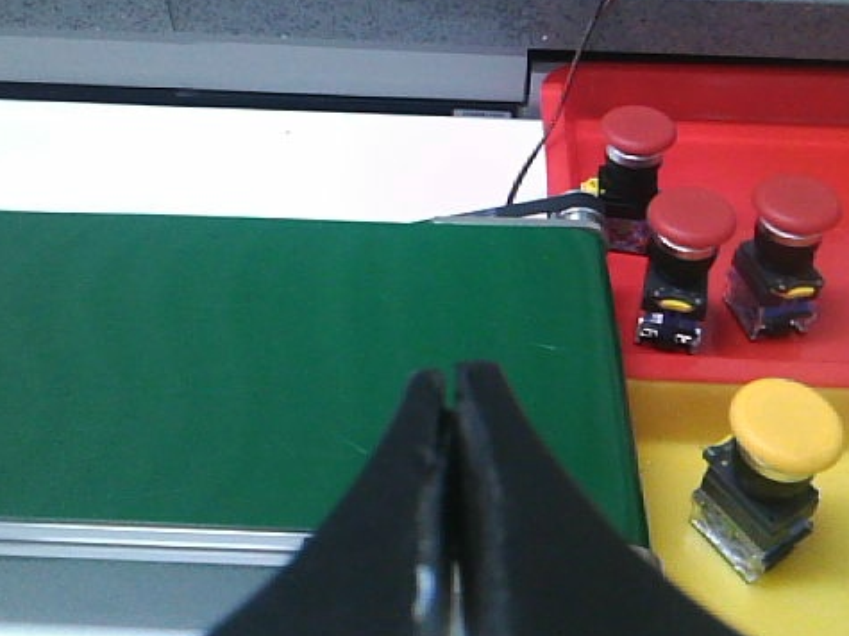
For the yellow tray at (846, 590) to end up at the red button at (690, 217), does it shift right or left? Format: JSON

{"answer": "left"}

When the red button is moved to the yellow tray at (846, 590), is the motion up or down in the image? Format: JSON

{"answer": "down"}

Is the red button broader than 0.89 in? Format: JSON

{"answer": true}

